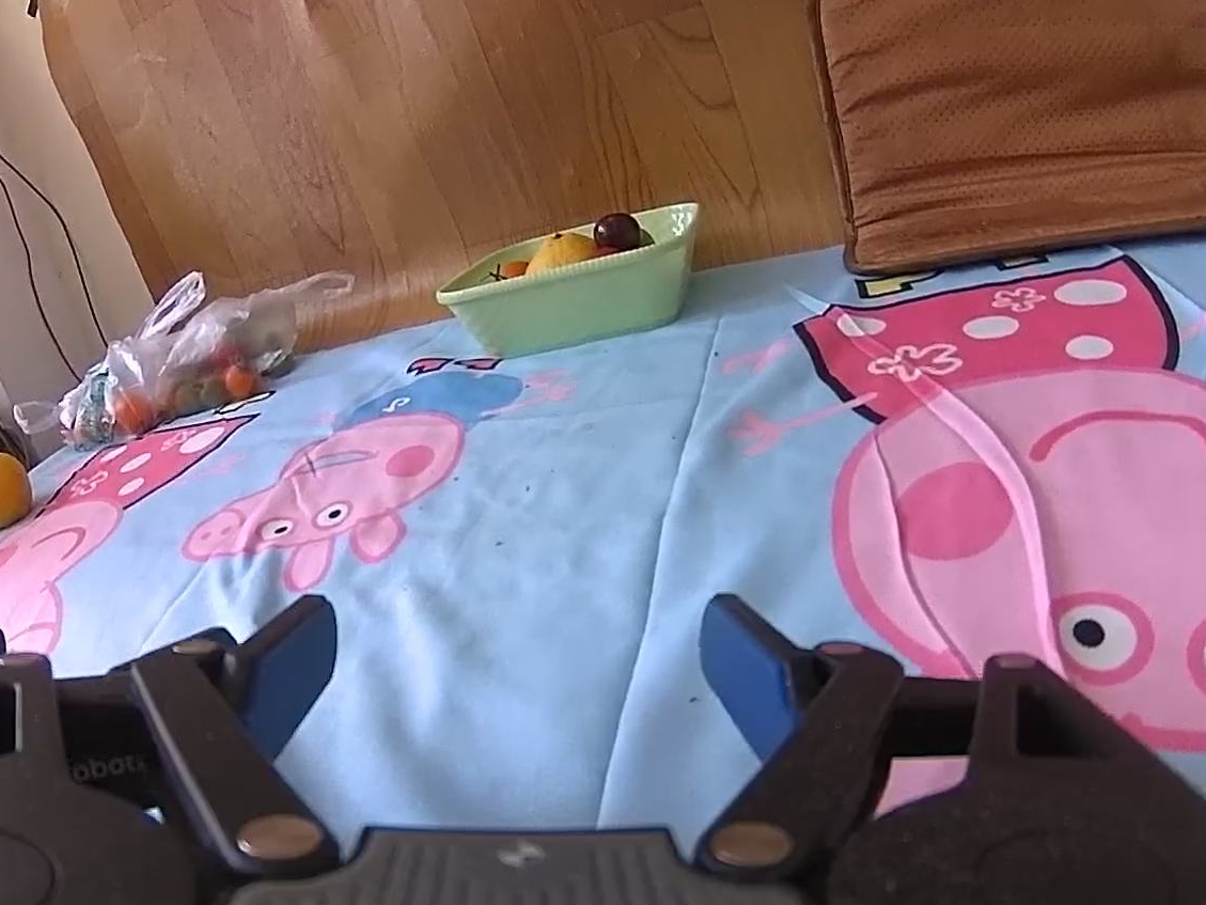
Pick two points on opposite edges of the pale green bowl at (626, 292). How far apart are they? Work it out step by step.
Real size ≈ 15.0 cm
Edge pixels: (454, 314), (691, 258)
Apparent size = √((691 − 454)² + (314 − 258)²) = 244 px
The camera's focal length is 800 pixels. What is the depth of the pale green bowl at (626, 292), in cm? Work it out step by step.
Distance = focal length × real size ÷ apparent size = 800 × 15.0 ÷ 244 = 49.2 cm
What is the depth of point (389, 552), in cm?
32.0
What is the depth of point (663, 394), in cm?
37.2
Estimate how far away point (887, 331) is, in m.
0.352
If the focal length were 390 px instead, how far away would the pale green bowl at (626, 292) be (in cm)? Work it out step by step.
Distance = focal length × real size ÷ apparent size = 390 × 15.0 ÷ 244 = 24.0 cm
